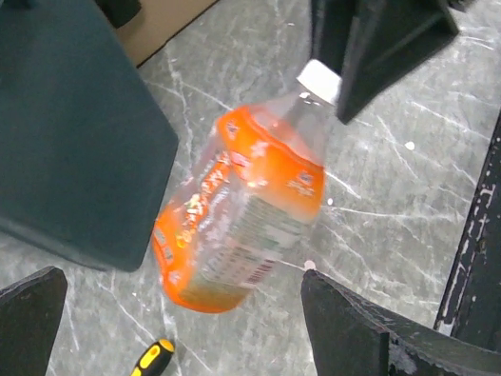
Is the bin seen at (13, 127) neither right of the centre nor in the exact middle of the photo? yes
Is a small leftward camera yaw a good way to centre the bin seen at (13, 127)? yes
